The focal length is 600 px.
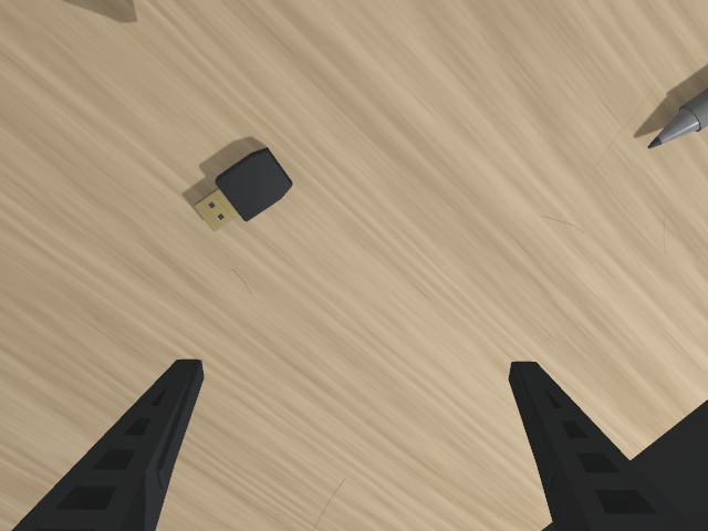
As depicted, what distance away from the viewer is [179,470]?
265 mm

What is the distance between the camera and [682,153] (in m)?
0.231

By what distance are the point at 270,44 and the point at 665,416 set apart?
0.776 ft

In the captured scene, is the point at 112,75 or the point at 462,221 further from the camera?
the point at 462,221

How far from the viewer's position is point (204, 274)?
9.16 inches

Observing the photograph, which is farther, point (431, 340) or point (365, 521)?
point (365, 521)

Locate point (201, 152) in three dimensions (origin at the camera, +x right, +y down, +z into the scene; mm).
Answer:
(-55, -41, 216)

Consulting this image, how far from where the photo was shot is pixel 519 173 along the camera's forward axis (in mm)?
229

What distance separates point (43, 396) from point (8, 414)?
0.68 inches

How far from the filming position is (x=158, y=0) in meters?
0.197

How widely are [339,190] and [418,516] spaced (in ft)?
0.537

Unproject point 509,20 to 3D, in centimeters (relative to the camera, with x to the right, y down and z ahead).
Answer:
(5.4, -8.5, 20.8)

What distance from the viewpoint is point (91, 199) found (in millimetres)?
218

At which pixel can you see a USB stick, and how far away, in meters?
(245, 189), 0.214 meters

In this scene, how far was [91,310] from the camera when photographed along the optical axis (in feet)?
0.768

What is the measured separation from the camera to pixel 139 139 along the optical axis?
8.36 inches

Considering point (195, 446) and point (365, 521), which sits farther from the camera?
point (365, 521)

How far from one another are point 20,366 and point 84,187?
0.266 feet
